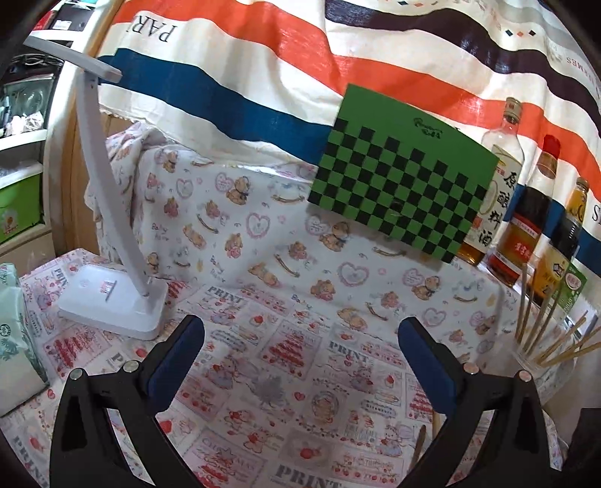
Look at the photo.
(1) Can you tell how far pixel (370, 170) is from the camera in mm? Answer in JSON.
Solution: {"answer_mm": 204}
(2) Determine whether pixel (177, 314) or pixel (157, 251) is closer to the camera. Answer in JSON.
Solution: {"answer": "pixel (177, 314)"}
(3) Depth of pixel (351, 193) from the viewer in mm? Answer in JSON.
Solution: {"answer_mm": 218}
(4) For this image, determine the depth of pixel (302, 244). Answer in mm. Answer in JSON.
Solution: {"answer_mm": 273}
